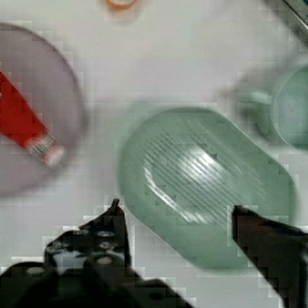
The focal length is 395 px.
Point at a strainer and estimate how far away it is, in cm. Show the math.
Position in the image: (199, 184)
Edge pixels: (160, 236), (246, 136)
Size in pixels = √((246 − 160)² + (236 − 136)²) = 132 px
Real size ≈ 18.6 cm
Distance from the camera = focal length × real size ÷ size in pixels = 395 × 18.6 ÷ 132 = 55.7 cm
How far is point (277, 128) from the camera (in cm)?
54.4
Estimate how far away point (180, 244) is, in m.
0.556
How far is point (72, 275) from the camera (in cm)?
11.2
